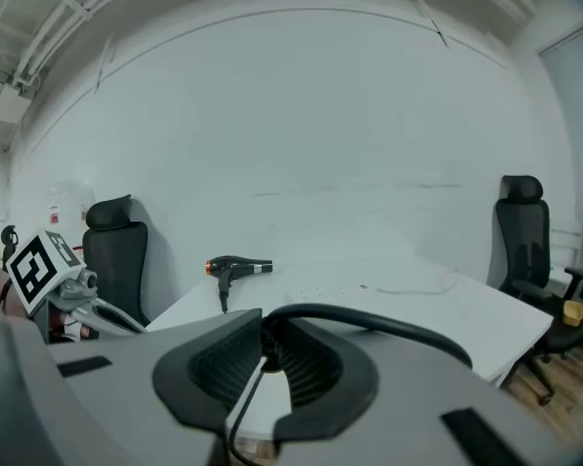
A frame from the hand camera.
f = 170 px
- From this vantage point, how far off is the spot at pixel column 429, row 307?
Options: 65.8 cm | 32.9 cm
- 32.9 cm
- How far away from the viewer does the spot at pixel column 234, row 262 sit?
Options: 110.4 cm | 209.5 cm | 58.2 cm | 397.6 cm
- 58.2 cm
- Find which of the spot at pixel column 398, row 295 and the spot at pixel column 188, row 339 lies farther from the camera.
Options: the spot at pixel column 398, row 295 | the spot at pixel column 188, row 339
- the spot at pixel column 398, row 295
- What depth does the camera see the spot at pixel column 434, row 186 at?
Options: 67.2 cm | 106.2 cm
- 67.2 cm
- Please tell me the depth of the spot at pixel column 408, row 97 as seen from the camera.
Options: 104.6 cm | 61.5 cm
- 61.5 cm
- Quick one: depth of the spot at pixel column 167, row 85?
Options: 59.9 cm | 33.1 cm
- 59.9 cm
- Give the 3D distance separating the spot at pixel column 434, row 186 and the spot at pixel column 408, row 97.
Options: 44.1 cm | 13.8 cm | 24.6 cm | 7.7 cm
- 44.1 cm
